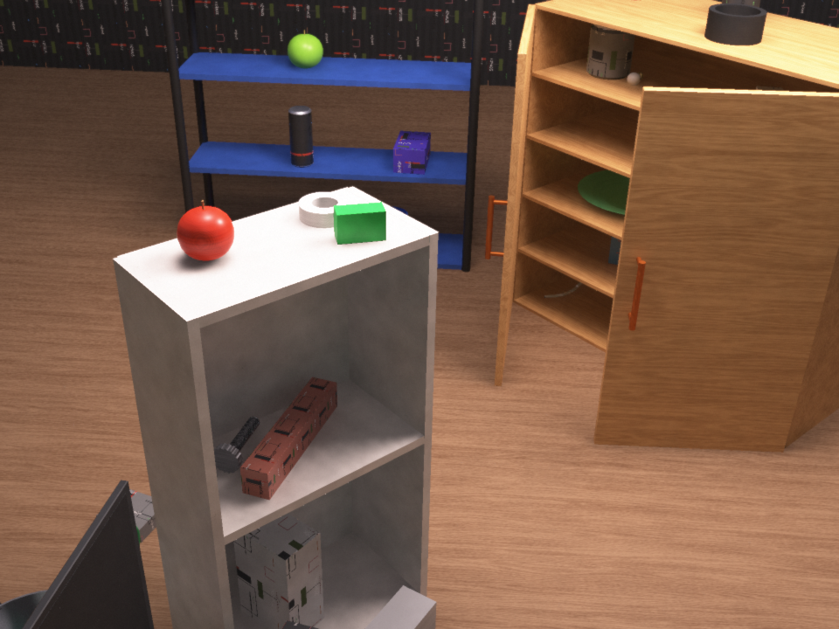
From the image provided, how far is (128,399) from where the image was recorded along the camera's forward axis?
185.2 cm

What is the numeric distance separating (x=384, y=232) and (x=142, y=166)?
1932 mm

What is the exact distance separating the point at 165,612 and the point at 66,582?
578 mm

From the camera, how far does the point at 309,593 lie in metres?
1.332

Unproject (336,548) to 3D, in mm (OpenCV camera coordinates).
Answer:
(-129, 364, 1507)

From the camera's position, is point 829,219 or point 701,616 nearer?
point 701,616

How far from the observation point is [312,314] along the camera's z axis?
1289 mm

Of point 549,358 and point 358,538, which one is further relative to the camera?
point 549,358

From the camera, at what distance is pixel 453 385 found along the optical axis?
1912 mm

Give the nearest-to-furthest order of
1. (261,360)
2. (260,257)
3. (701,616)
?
(260,257) → (261,360) → (701,616)

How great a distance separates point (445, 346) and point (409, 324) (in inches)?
32.24

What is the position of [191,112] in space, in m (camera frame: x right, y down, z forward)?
(-0.766, -0.681, 3.257)

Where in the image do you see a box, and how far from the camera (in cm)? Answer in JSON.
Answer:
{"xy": [288, 438], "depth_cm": 120.2}

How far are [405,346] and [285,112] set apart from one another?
2199 mm

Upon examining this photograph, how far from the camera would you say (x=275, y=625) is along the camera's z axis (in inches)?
52.95

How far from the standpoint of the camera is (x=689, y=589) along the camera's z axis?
146.4 centimetres

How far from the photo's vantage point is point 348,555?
149.4cm

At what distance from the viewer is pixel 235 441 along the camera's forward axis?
3.999 ft
